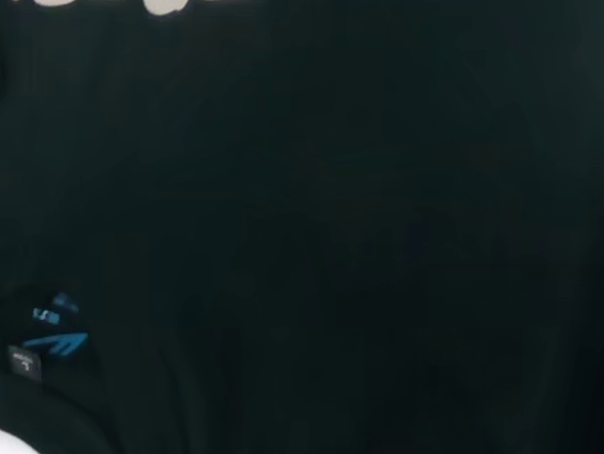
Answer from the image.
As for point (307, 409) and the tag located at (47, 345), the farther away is the tag located at (47, 345).
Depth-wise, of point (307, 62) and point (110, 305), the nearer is point (307, 62).
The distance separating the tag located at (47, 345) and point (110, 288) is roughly 0.042 m.
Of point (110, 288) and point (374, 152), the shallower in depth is point (374, 152).
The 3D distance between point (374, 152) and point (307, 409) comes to 0.083 m.
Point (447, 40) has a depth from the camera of 0.261 m.
